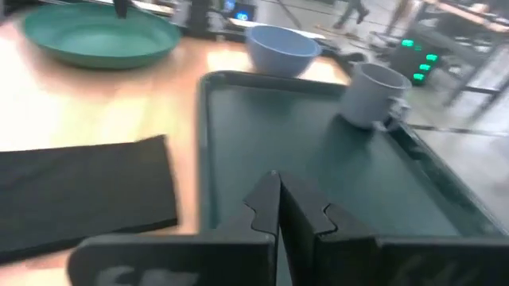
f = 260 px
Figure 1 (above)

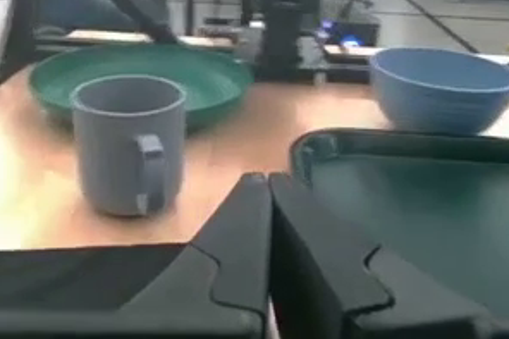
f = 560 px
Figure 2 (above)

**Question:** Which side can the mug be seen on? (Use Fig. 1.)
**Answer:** right

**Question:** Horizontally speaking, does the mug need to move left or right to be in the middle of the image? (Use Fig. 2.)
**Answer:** right

